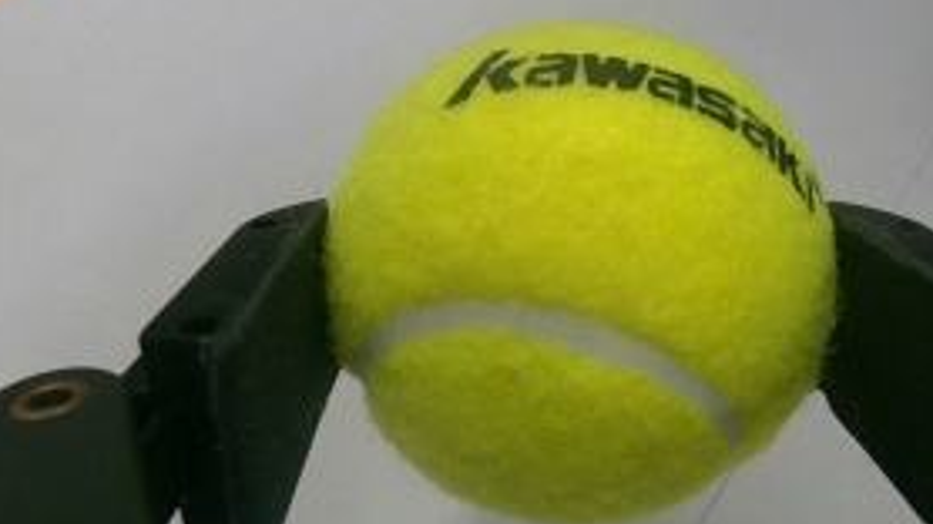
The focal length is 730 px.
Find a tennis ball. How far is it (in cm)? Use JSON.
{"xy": [578, 270], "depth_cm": 8.2}
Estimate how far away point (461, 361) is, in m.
0.088
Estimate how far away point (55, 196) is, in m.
0.228
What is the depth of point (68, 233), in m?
0.222
